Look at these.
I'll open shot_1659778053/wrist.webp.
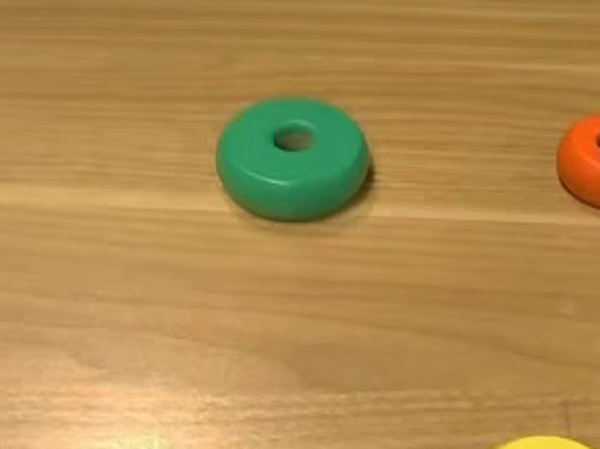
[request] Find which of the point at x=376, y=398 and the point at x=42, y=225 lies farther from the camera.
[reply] The point at x=42, y=225
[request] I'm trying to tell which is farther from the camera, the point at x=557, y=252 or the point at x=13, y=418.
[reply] The point at x=557, y=252
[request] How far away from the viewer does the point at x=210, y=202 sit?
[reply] Approx. 31.5 centimetres
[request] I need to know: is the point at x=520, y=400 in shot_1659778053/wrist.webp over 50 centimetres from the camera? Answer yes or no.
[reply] No
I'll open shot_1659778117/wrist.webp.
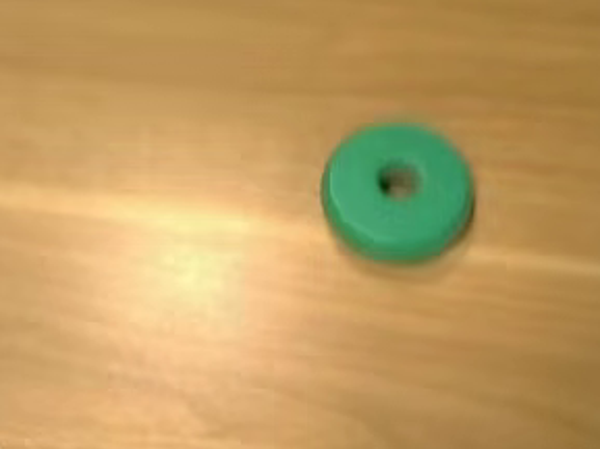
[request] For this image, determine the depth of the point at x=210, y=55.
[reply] Approx. 36.2 centimetres
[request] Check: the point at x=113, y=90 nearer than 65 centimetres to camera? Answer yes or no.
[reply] Yes
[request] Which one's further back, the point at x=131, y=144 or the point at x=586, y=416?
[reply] The point at x=131, y=144
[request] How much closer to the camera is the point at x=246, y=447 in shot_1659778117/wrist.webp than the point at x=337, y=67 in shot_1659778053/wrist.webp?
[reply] 9.8 centimetres
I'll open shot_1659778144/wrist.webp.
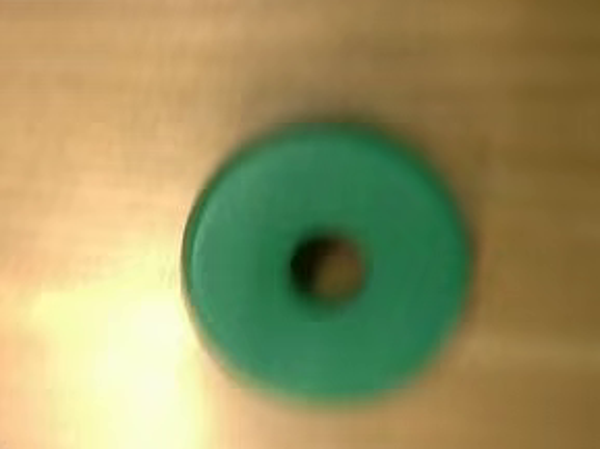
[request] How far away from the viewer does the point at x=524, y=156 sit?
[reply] Approx. 17.3 centimetres
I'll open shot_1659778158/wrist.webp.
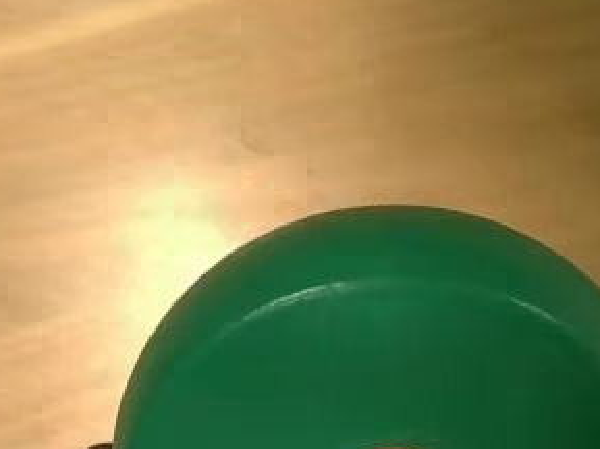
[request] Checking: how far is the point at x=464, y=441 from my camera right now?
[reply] Approx. 7.3 centimetres
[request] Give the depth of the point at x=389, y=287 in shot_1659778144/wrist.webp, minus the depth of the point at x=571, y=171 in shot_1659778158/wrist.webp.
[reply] -8.7 centimetres
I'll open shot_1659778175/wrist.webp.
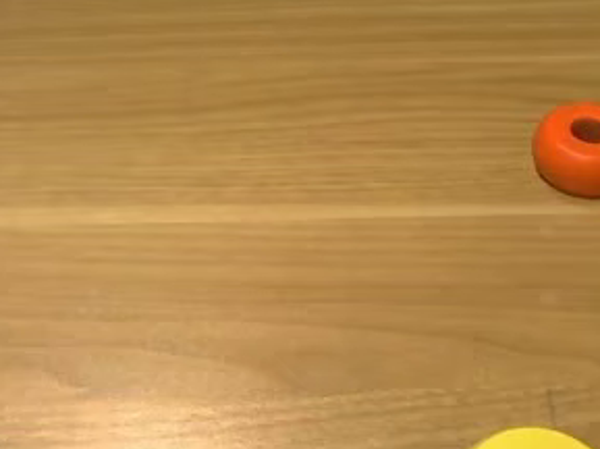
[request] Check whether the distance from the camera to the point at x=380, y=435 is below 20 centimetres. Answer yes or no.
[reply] No
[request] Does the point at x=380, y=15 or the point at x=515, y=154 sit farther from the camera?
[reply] The point at x=380, y=15
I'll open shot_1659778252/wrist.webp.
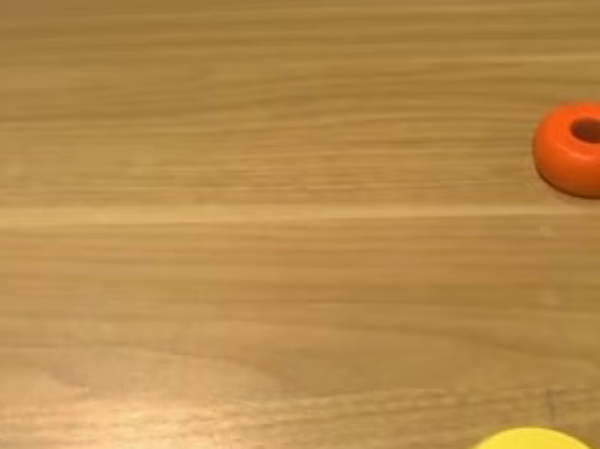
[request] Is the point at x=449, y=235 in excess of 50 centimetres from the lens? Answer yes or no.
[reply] No
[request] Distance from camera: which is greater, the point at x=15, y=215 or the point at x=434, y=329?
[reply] The point at x=15, y=215
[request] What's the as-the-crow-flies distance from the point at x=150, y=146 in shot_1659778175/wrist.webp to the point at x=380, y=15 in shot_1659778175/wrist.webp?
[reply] Approx. 14.7 centimetres
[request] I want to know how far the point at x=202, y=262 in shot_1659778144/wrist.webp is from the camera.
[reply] Approx. 16.1 centimetres
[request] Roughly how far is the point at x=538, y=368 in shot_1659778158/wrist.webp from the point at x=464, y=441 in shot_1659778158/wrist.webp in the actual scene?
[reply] Approx. 1.0 centimetres
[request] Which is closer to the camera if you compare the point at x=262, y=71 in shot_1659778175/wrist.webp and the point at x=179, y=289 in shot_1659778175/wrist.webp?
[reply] The point at x=179, y=289 in shot_1659778175/wrist.webp
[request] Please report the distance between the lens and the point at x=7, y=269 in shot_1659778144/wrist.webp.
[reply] Approx. 18.5 centimetres
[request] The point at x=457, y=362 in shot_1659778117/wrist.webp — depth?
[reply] Approx. 29.5 centimetres
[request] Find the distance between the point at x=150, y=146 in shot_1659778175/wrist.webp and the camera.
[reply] Approx. 34.7 centimetres
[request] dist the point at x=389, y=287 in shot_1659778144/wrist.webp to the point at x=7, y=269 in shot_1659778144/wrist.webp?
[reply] Approx. 8.6 centimetres
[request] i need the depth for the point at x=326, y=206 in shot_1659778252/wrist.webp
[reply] Approx. 31.5 centimetres
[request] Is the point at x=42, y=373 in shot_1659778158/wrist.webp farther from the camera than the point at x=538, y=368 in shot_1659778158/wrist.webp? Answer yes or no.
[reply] Yes
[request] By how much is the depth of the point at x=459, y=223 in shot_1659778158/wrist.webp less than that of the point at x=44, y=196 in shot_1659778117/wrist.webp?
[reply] 25.5 centimetres
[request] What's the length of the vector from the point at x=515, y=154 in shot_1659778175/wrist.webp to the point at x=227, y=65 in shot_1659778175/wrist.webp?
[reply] Approx. 14.5 centimetres
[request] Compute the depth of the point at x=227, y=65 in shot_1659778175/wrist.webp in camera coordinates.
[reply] Approx. 39.1 centimetres
